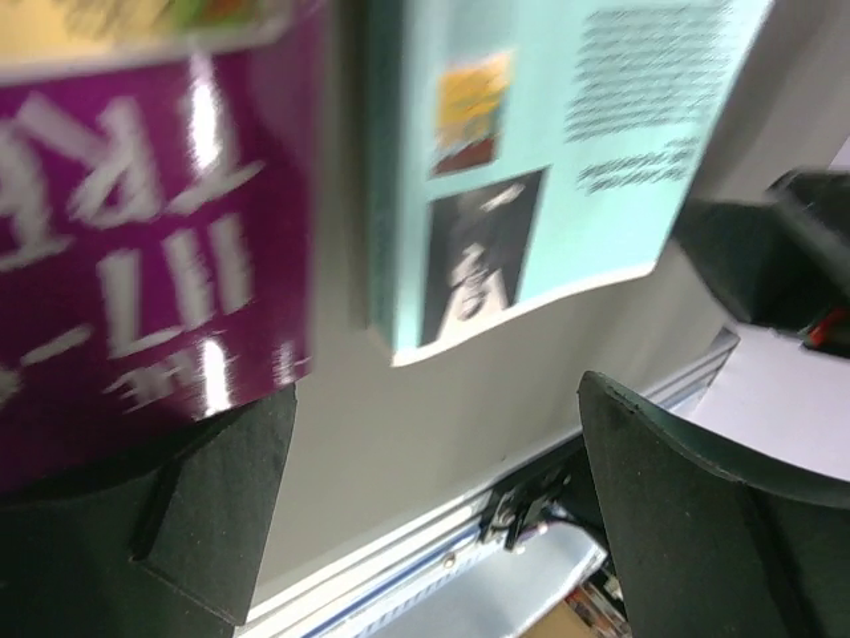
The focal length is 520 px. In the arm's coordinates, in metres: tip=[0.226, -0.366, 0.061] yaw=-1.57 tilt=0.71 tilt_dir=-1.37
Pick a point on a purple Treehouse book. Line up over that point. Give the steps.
Purple Treehouse book: pixel (157, 125)
Where the gripper would land: (351, 309)
Error right in the picture ≈ -0.047 m
Error up in the picture ≈ 0.090 m
Picture right, in the arm's axes = (cos(yaw), sin(yaw)) = (cos(-1.57), sin(-1.57)) = (0.001, -1.000)
Picture up, in the arm's axes = (-sin(yaw), cos(yaw)) = (1.000, 0.001)
Move = error right · picture right + error up · picture up = -0.047 · (0.001, -1.000) + 0.090 · (1.000, 0.001) = (0.090, 0.047) m
Target = tip + move = (0.226, -0.366) + (0.090, 0.047) = (0.316, -0.319) m
Length of the move = √(0.090² + 0.047²) = 0.102 m
Lined up already (within 0.02 m)? 0.102 ≥ 0.02, so no
